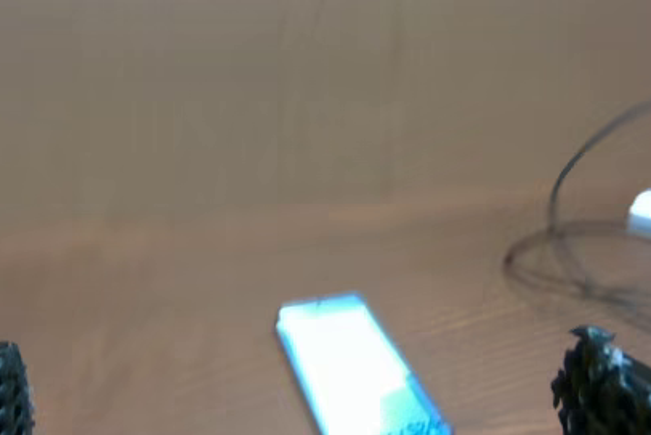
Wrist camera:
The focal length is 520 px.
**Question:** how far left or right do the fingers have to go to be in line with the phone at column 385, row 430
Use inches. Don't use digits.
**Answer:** right by three inches

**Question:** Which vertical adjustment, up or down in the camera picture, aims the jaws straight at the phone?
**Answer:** down

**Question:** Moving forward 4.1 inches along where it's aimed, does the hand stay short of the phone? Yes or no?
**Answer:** yes

